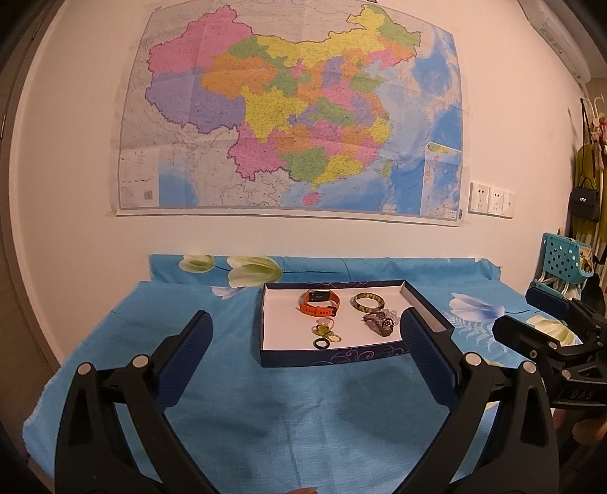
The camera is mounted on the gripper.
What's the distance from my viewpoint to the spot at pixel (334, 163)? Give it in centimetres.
48.0 centimeters

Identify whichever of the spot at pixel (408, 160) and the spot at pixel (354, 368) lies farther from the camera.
the spot at pixel (408, 160)

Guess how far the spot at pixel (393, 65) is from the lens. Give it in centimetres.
41.3 centimeters

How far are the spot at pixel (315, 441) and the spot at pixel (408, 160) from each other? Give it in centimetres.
56.0 centimeters

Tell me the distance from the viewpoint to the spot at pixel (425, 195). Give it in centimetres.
52.1 centimeters

